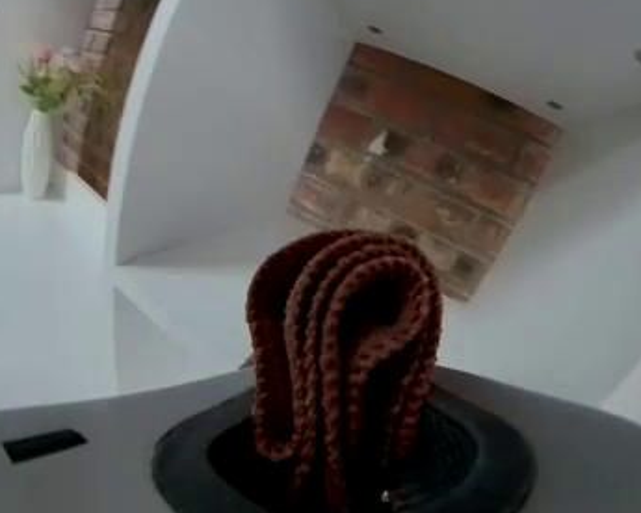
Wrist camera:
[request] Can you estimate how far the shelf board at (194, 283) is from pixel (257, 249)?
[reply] ~8.6 cm
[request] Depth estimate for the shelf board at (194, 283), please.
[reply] ~18.2 cm
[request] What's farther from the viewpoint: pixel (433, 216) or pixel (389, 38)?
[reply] pixel (433, 216)
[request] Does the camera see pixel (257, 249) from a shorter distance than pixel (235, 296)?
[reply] no
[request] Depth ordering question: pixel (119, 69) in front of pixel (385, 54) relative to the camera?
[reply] no
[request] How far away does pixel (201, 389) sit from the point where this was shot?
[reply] ~8.3 cm
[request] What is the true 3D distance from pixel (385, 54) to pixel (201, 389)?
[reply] ~42.3 cm
